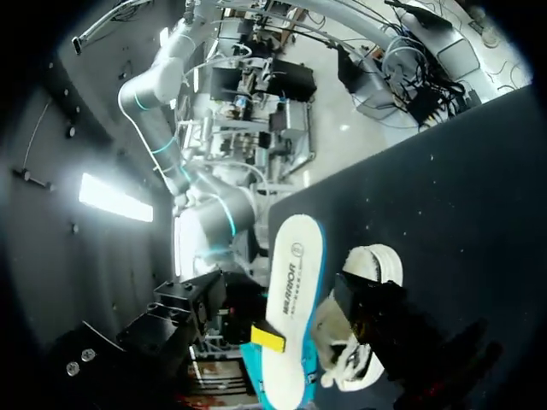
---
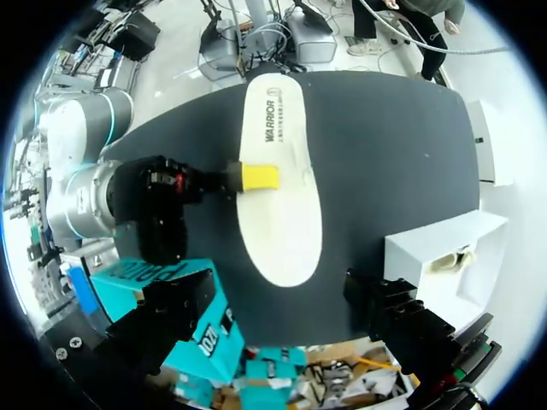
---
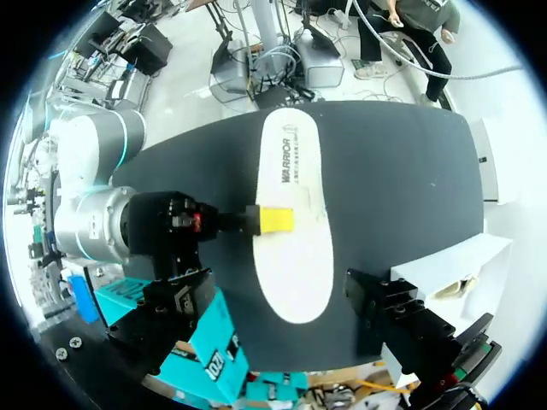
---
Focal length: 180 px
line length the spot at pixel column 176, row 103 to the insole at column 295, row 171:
1.6 m
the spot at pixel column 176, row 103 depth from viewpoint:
1.2 m
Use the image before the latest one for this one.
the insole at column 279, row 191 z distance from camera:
0.2 m
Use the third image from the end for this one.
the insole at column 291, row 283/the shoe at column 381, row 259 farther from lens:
the shoe
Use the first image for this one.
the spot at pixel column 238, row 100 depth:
2.0 m
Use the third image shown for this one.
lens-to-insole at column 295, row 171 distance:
0.2 m
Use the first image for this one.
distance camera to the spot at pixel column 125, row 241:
2.7 m
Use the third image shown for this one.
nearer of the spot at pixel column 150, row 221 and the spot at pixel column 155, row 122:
the spot at pixel column 150, row 221
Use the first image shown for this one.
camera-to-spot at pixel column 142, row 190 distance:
3.2 m
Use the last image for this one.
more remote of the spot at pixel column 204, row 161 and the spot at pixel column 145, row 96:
the spot at pixel column 145, row 96
